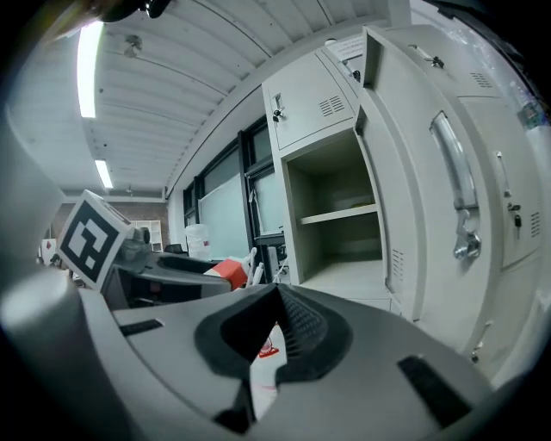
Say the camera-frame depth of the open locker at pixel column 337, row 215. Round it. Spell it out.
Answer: Fourteen inches.
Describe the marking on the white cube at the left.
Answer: It has a black square marker with a blocky white pattern inside, like a fiducial tag.
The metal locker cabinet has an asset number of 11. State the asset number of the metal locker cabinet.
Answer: The metal locker cabinet's asset number is 11.
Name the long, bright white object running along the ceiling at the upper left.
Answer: A fluorescent light
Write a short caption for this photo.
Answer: A fisheye view from a gripper facing a pale metal locker with one door swung open.
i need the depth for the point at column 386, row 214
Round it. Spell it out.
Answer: Ten inches.
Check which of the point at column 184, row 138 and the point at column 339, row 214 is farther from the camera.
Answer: The point at column 184, row 138.
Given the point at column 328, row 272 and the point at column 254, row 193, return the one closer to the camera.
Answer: The point at column 328, row 272.
